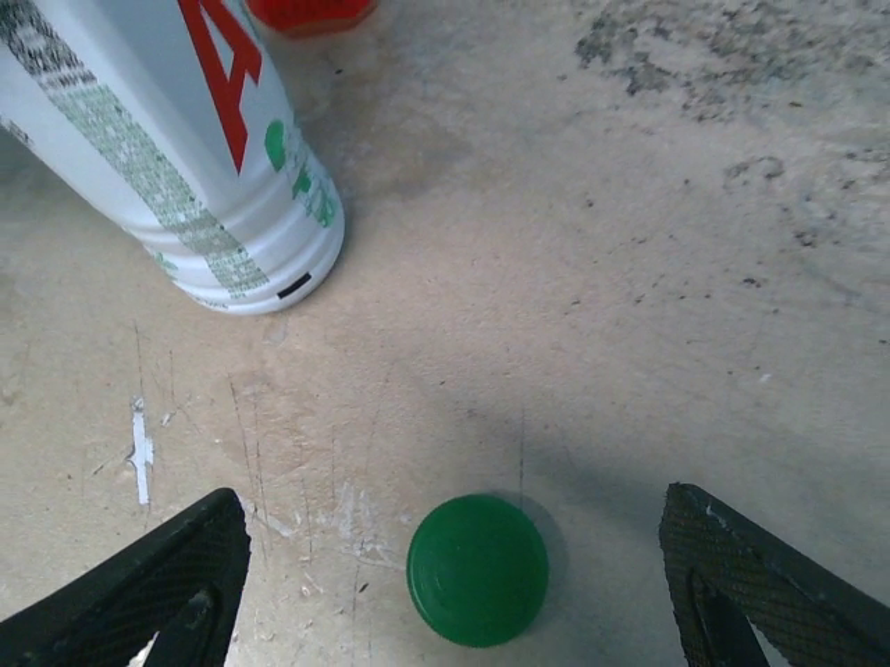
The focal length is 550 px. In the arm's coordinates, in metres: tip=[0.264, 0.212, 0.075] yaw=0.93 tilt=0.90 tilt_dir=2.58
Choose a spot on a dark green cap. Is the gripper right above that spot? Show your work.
Dark green cap: at (477, 570)
Where the gripper would land: (479, 536)
Gap right in the picture ~ -0.001 m
Gap up in the picture ~ -0.008 m
Picture right, in the arm's axes = (cos(yaw), sin(yaw)) = (cos(0.93), sin(0.93)) = (0.598, 0.802)
Picture up, in the arm's axes = (-sin(yaw), cos(yaw)) = (-0.802, 0.598)
Move = gap right * picture right + gap up * picture up = -0.001 * (0.598, 0.802) + (-0.008) * (-0.802, 0.598) = (0.006, -0.006) m
Target = tip + move = (0.264, 0.212) + (0.006, -0.006) = (0.270, 0.206) m
Length of the move = sqrt(0.006**2 + (-0.006)**2) = 0.008 m
Lined up (within 0.02 m)? 0.008 < 0.02, so yes
